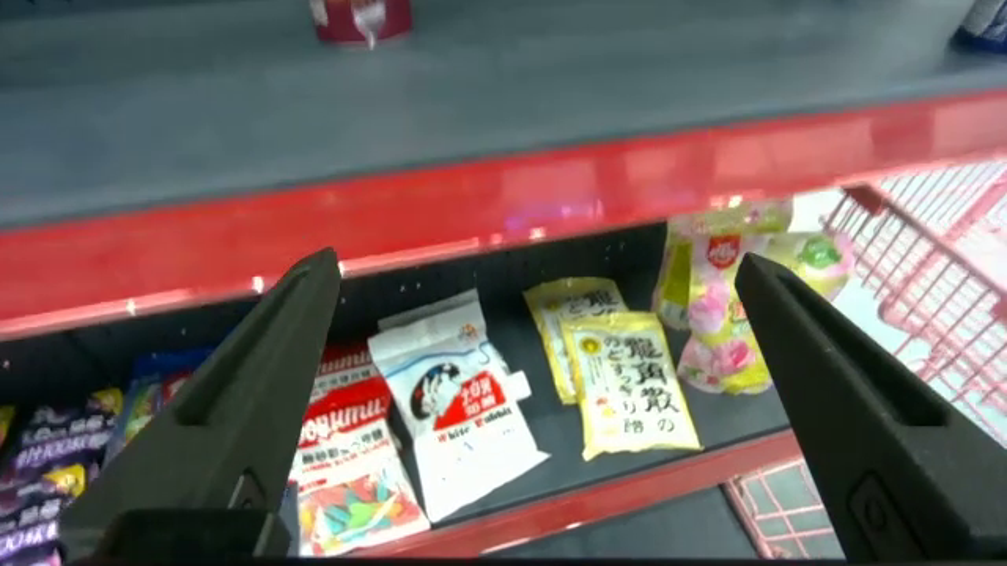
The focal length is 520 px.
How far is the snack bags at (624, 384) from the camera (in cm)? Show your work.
Actual span ≈ 12.5 cm
Edge pixels: (576, 393), (675, 375)
Span in pixels = √((675 - 576)² + (393 - 375)²) = 101 px
Depth = focal length × actual span / span in pixels = 520 × 12.5 / 101 = 64.4 cm
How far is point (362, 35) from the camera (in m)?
0.328
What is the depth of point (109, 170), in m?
0.225
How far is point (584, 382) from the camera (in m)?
0.607
